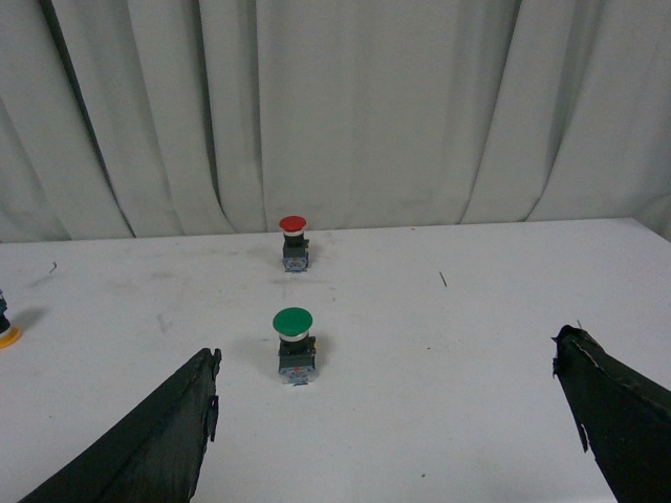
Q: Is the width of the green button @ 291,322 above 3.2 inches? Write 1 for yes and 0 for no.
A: 0
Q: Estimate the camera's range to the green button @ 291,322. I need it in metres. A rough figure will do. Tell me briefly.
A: From the lens, the green button @ 291,322 is about 0.39 metres away.
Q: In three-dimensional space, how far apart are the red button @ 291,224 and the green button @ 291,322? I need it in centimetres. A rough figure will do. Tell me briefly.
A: Measured in 3D, the distance from the red button @ 291,224 to the green button @ 291,322 is 21 centimetres.
